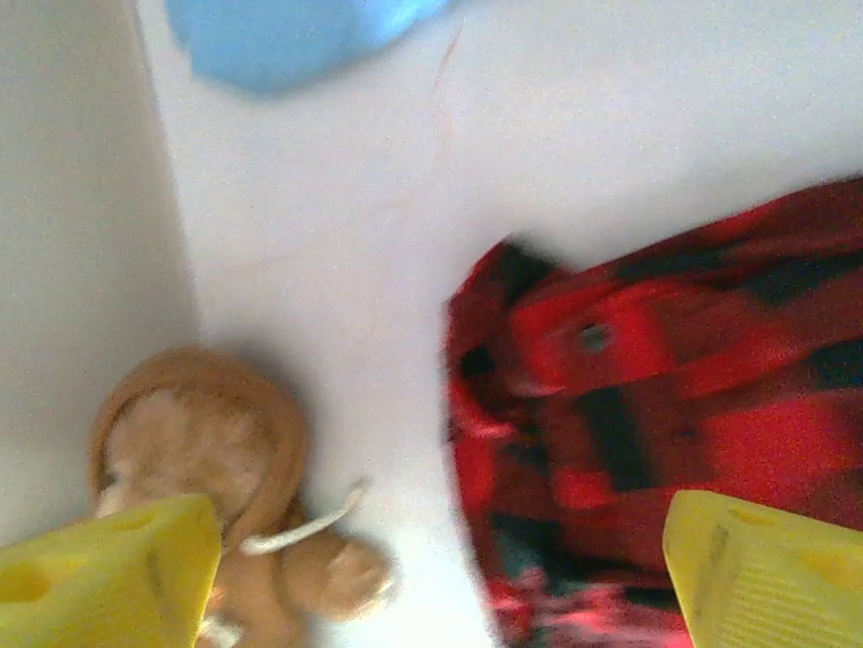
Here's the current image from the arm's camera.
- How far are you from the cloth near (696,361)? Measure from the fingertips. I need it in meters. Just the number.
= 0.128
